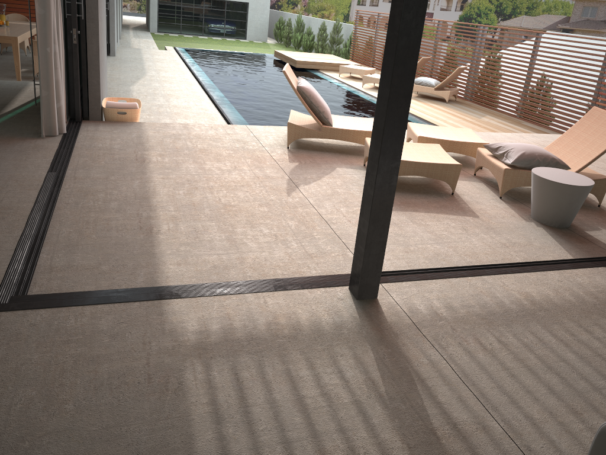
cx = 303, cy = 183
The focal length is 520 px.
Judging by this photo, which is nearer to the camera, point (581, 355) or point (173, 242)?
point (581, 355)

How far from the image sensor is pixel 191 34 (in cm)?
3023

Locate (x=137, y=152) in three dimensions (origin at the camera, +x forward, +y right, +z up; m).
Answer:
(4.98, -1.58, 0.30)

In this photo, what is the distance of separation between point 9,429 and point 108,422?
0.32 metres

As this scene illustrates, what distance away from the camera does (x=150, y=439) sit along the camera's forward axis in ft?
6.01

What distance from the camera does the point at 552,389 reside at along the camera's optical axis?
2.31 meters

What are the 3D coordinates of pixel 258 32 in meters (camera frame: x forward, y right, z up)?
(31.22, -2.67, 8.98)

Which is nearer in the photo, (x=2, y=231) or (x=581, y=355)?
(x=581, y=355)

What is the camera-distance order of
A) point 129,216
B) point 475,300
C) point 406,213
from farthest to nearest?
point 406,213 > point 129,216 > point 475,300

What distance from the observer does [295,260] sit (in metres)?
3.25

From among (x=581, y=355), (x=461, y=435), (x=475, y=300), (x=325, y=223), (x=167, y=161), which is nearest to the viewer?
(x=461, y=435)

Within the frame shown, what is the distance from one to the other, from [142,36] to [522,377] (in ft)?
88.1

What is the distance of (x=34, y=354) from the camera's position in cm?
218

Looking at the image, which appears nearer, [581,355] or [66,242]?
[581,355]

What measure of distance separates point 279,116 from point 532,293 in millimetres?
6049

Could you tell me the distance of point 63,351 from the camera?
2.21 meters

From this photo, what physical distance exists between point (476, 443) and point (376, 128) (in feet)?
4.69

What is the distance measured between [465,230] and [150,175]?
8.54 feet

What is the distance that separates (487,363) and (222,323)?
1.26 meters

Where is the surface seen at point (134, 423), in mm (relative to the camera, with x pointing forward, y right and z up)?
(1887, -610, -866)

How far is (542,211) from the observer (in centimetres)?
426

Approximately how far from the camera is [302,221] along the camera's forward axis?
3.84 metres

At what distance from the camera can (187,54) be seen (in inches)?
613
